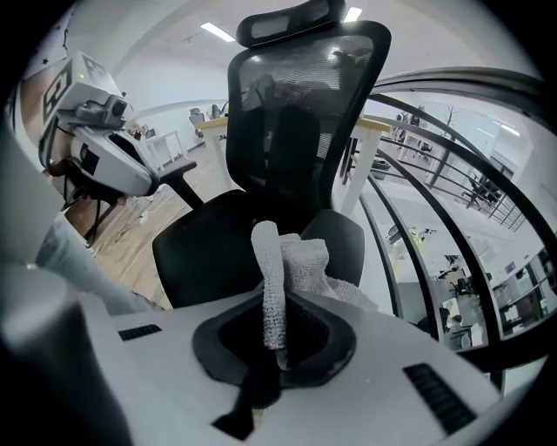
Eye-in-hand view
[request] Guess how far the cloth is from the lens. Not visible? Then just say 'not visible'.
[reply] around 0.115 meters
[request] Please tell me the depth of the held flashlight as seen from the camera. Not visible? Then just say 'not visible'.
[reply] not visible
